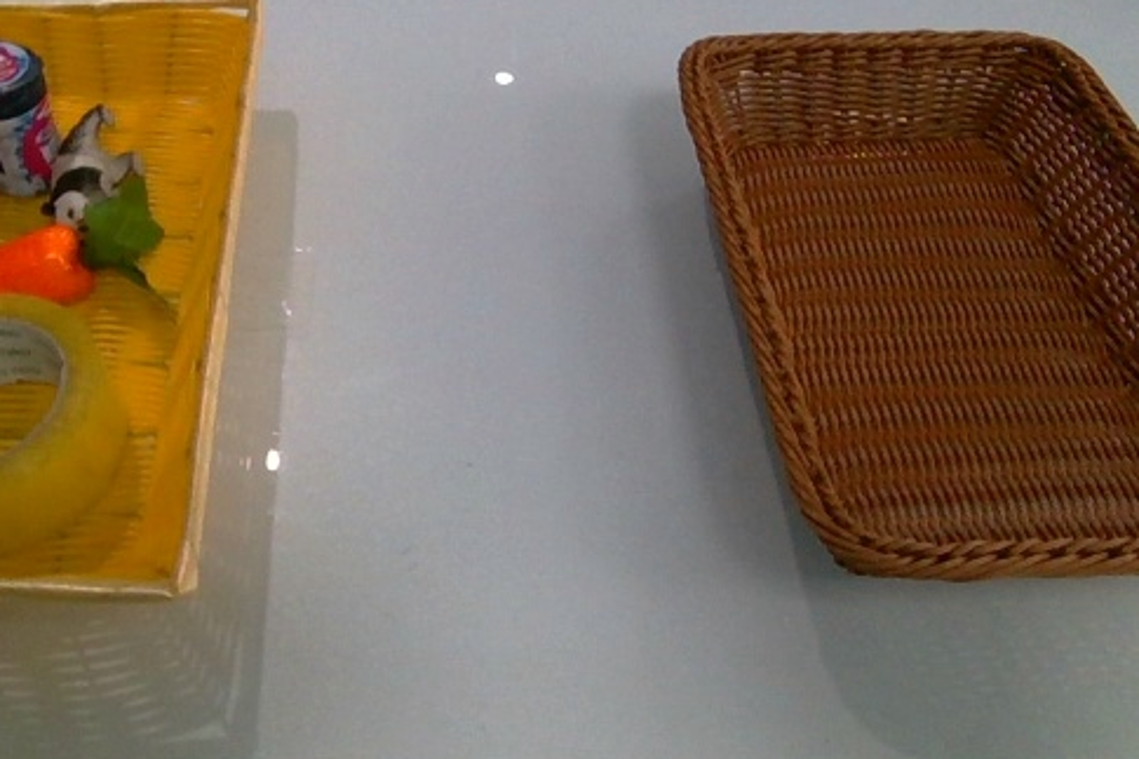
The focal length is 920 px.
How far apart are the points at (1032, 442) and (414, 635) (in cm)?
31.3
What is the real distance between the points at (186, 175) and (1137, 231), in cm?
54.3
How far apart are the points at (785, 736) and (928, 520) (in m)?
0.120
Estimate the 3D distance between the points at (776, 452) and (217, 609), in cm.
25.6
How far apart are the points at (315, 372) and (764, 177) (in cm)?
29.6
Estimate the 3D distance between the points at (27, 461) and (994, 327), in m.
0.488
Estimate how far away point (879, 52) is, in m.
0.571
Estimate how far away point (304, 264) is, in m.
0.535
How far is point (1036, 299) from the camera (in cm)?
51.2
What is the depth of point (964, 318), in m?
0.500
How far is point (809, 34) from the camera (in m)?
0.565
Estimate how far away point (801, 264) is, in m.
0.521
